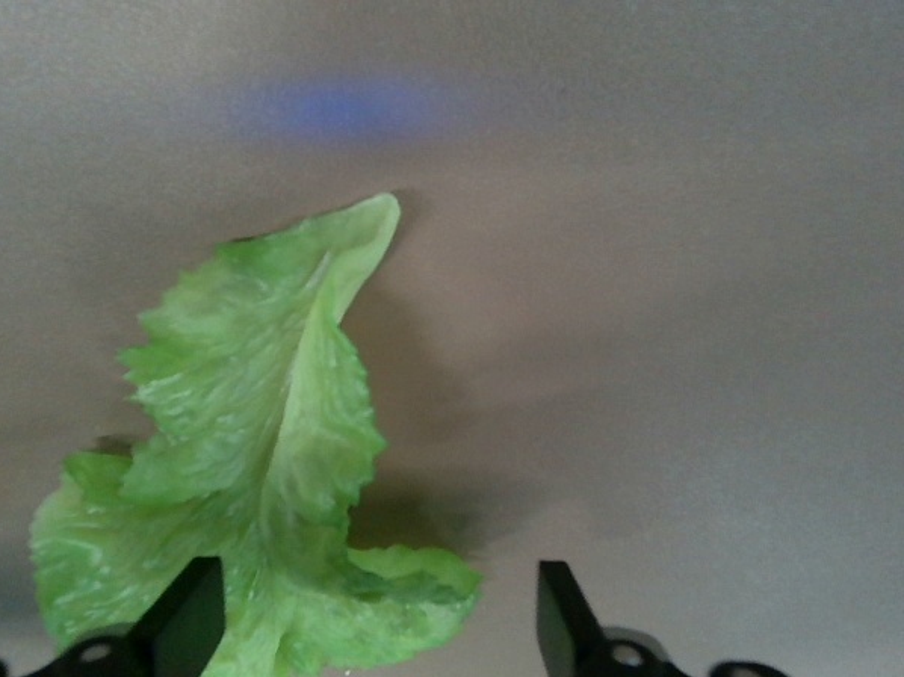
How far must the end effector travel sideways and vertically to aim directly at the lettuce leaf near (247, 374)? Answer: left by 2.8cm, up by 6.2cm
